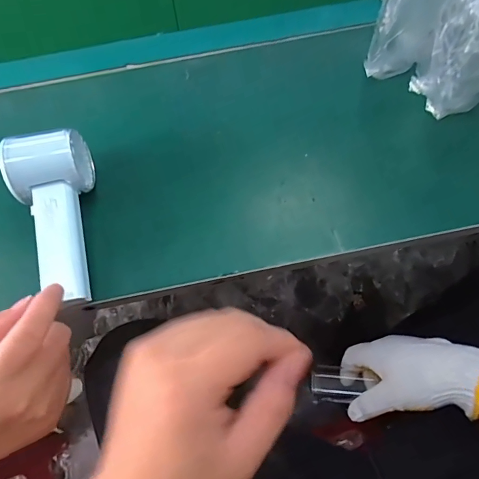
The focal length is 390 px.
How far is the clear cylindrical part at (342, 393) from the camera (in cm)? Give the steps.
Endpoints: (310, 376), (378, 381)
Physical size ≈ 8.6 cm
Size in the image = sqrt((378 - 310)^2 + (381 - 376)^2) = 68 px
Depth = focal length * physical size / size in the image = 390 * 8.6 / 68 = 49.3 cm
